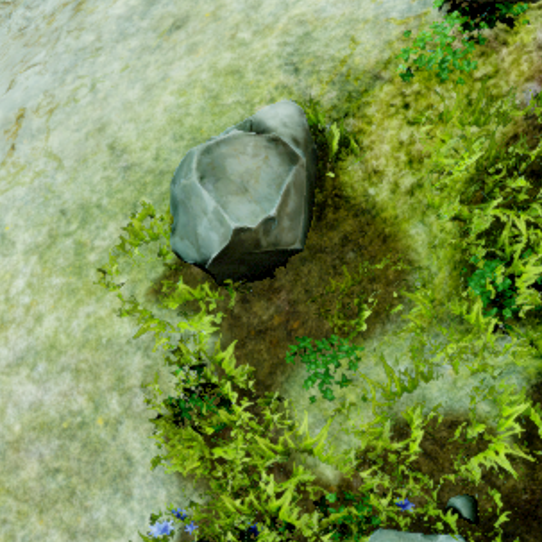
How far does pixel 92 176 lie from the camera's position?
211 inches

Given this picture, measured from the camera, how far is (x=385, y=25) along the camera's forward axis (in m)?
5.37

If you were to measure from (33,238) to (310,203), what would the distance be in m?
2.56

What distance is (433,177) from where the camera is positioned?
4936 millimetres

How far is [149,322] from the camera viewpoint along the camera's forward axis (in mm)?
4543

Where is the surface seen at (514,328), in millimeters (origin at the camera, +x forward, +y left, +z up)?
(4482, -1727, -457)

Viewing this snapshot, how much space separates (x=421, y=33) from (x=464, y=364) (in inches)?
106

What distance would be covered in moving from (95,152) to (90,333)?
1.81 metres

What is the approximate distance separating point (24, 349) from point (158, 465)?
1575 mm

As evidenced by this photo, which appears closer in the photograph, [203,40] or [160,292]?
[160,292]

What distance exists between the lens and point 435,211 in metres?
4.89

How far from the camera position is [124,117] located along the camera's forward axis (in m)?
5.60

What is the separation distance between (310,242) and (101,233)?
185 centimetres

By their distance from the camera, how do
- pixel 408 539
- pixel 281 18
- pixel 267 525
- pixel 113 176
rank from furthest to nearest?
1. pixel 281 18
2. pixel 113 176
3. pixel 267 525
4. pixel 408 539

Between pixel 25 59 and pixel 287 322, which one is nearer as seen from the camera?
pixel 287 322

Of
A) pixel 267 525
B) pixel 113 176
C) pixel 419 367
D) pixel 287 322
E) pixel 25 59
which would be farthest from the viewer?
pixel 25 59

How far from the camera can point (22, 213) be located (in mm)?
5307

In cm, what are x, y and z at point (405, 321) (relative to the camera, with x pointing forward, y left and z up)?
(475, -102, -43)

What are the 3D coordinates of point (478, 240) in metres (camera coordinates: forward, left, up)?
(4.64, -1.50, 0.18)

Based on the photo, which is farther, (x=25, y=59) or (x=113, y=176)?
(x=25, y=59)

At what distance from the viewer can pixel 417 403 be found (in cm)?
430

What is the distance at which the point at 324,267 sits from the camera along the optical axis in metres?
4.85

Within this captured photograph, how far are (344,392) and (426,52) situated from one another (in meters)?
2.83
